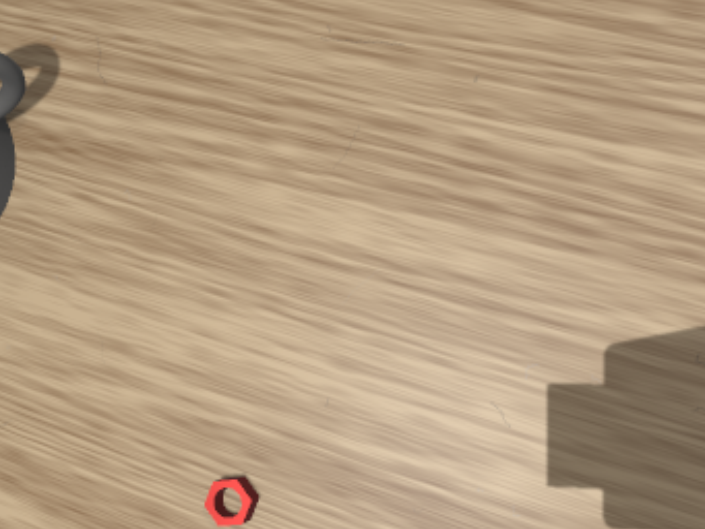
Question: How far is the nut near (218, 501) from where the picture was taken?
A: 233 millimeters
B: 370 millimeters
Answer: B: 370 millimeters

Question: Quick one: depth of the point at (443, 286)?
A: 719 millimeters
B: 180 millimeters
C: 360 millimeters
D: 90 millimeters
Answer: C: 360 millimeters

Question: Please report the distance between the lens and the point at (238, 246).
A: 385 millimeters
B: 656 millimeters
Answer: A: 385 millimeters

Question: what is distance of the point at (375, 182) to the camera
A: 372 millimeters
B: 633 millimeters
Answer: A: 372 millimeters

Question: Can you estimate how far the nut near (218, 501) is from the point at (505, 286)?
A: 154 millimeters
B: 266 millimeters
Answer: A: 154 millimeters

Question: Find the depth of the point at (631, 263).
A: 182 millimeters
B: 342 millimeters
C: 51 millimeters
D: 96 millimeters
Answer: B: 342 millimeters

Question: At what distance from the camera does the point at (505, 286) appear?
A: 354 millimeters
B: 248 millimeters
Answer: A: 354 millimeters

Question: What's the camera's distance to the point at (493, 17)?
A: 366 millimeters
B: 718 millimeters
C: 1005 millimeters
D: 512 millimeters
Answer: A: 366 millimeters

